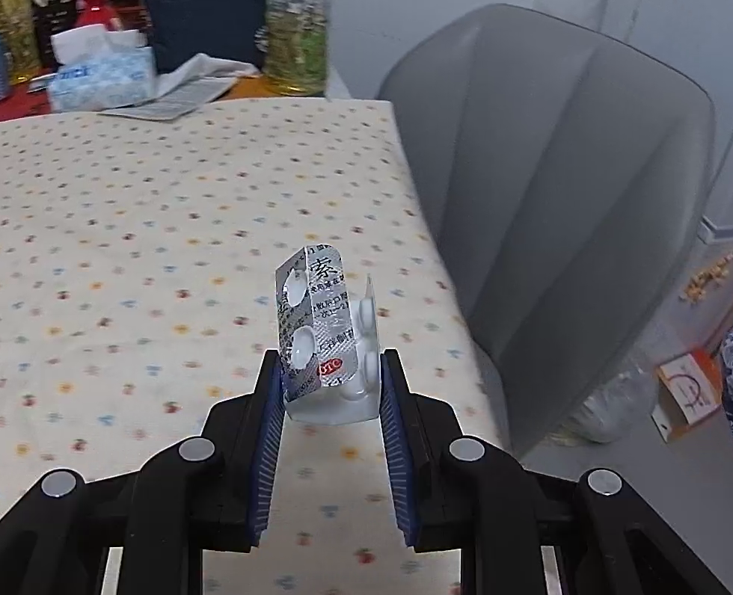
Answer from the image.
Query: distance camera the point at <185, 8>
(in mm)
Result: About 508mm from the camera.
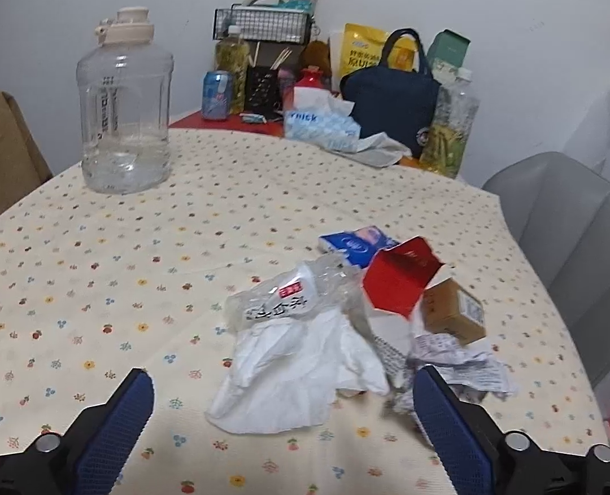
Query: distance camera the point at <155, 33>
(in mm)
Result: About 910mm from the camera.
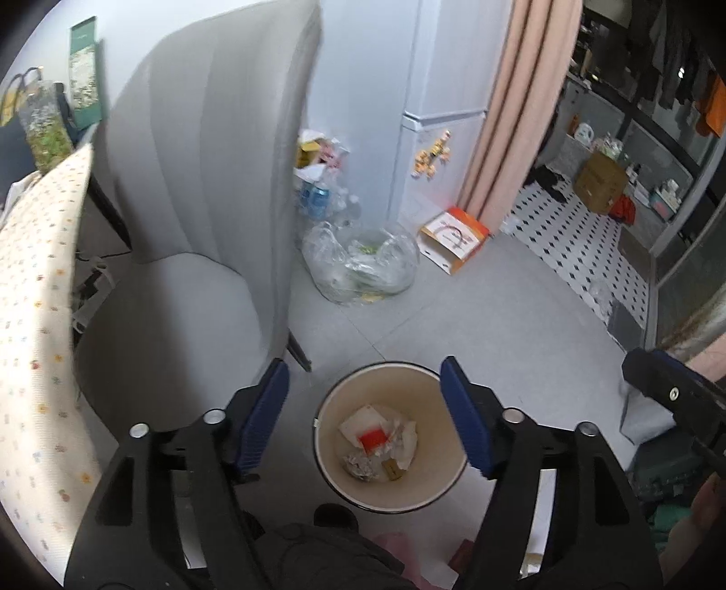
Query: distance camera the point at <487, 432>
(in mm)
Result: About 68mm from the camera.
